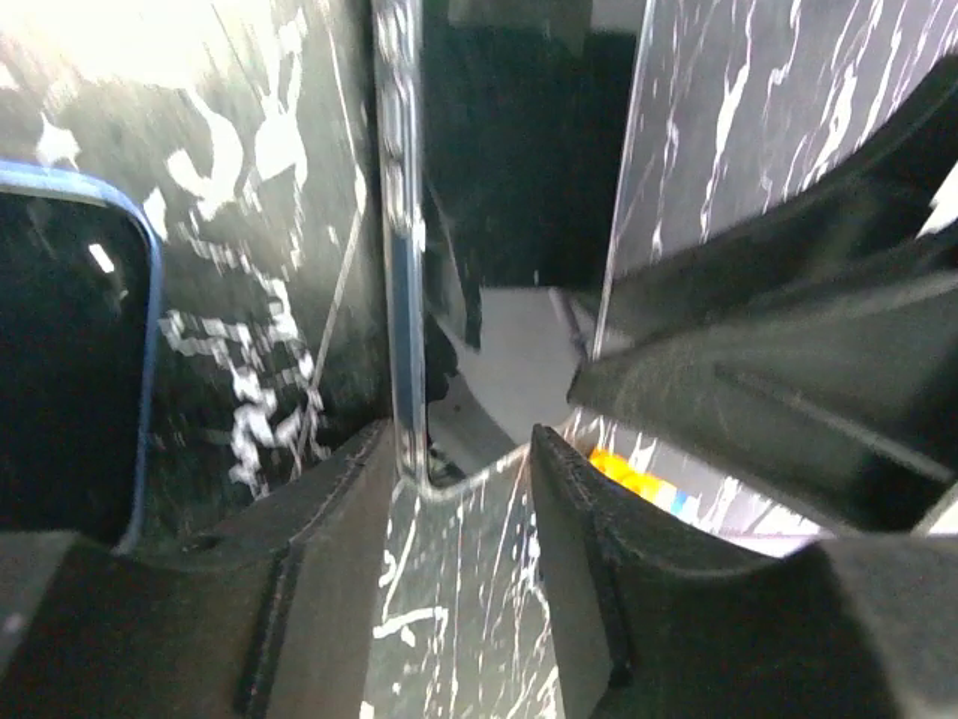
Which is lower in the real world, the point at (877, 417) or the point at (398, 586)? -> the point at (398, 586)
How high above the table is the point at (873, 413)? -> 3.5 in
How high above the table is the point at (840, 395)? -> 3.2 in
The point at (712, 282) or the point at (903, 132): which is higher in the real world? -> the point at (903, 132)
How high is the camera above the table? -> 4.1 in
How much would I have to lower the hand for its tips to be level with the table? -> 0.6 in
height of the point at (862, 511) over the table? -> 3.7 in
